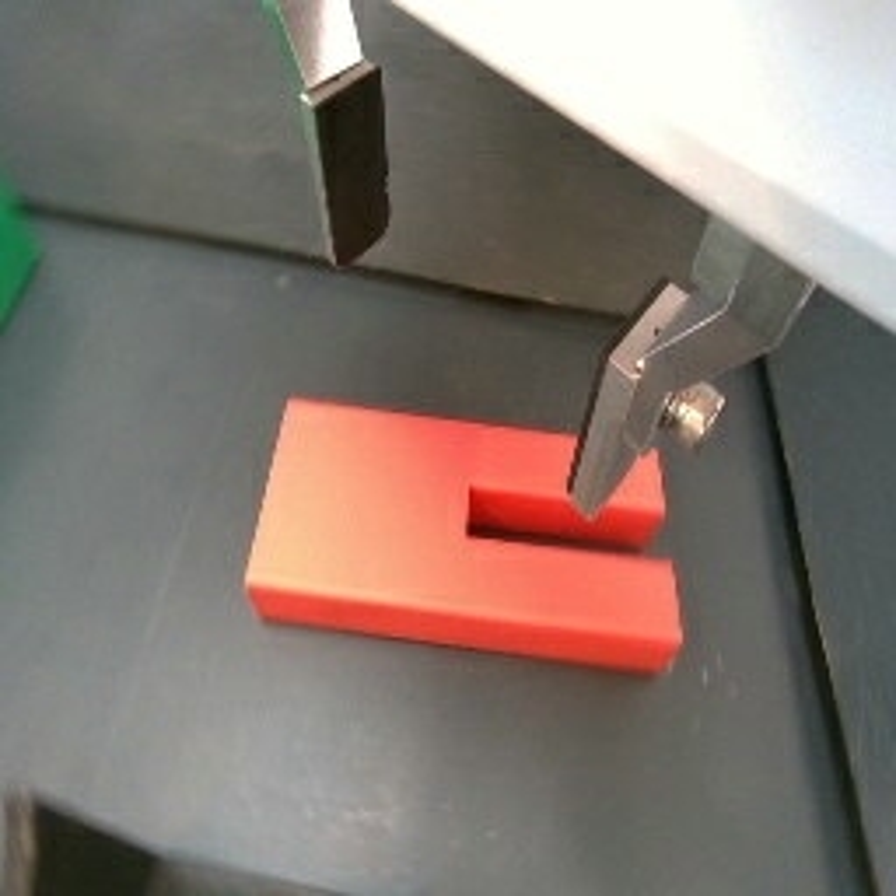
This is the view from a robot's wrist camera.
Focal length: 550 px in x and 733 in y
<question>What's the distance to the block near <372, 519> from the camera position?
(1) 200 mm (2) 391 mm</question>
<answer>1</answer>
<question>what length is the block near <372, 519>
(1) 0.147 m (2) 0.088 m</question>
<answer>1</answer>
